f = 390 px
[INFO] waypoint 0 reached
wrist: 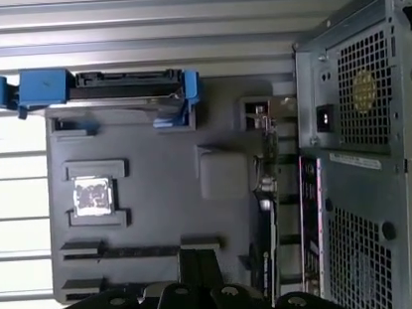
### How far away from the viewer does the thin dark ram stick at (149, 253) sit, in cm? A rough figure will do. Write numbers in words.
Thirty-six centimetres.

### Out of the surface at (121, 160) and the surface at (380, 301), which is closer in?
The surface at (380, 301).

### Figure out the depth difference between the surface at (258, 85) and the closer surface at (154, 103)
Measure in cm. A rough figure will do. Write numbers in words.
Fifteen centimetres.

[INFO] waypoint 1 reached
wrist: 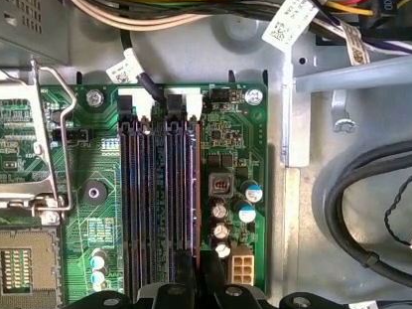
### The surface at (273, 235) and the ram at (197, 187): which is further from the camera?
The surface at (273, 235).

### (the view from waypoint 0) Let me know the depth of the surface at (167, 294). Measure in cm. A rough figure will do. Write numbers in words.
Eleven centimetres.

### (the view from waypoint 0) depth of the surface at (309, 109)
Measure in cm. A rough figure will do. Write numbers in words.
Thirty-eight centimetres.

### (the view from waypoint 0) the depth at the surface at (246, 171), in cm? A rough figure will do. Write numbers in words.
Twenty-four centimetres.

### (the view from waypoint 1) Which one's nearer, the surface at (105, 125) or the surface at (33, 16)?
The surface at (33, 16).

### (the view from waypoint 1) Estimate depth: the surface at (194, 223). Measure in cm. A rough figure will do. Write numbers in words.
Seventeen centimetres.

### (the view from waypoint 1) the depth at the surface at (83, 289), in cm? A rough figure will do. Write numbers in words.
Nineteen centimetres.

